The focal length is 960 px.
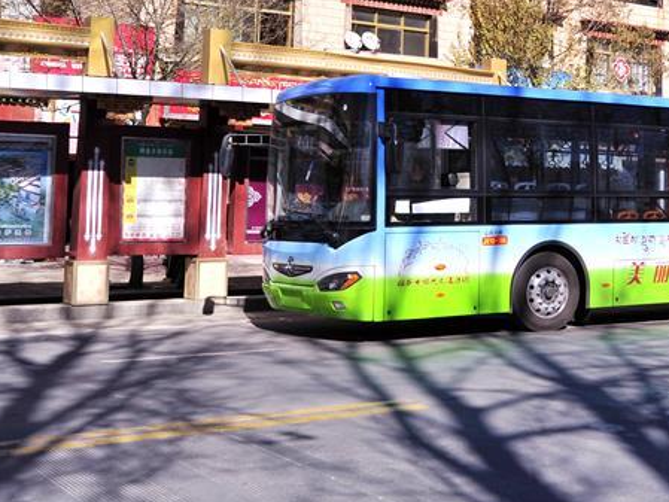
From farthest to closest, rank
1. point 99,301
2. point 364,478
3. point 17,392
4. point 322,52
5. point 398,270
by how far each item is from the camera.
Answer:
point 322,52 → point 99,301 → point 398,270 → point 17,392 → point 364,478

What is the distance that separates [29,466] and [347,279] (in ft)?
17.7

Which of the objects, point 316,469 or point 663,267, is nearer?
point 316,469

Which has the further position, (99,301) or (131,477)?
(99,301)

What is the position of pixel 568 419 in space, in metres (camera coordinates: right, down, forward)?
(1.78, 1.28, 7.26)

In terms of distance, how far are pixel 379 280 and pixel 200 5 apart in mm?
14519

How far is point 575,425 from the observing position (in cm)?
706

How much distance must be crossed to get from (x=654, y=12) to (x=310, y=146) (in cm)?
2666

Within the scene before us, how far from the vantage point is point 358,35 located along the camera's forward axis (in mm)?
28108

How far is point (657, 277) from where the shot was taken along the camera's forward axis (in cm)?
1291

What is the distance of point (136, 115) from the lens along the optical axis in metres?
24.0

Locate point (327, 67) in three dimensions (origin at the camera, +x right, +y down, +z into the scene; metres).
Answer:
(-0.15, -3.83, 19.96)

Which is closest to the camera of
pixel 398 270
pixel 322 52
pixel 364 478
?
pixel 364 478

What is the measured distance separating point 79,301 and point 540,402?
8243 millimetres

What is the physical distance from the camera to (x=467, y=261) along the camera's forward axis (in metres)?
11.5

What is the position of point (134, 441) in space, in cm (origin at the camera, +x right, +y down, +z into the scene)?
(-133, 127, 673)

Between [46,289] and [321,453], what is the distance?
1150 centimetres

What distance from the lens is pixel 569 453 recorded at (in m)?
6.29

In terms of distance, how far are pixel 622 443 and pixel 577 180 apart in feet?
20.8

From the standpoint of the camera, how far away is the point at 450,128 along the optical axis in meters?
11.5

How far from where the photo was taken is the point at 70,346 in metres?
11.2

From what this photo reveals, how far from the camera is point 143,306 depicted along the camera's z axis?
1407 centimetres

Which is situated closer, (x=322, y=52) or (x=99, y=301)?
(x=99, y=301)
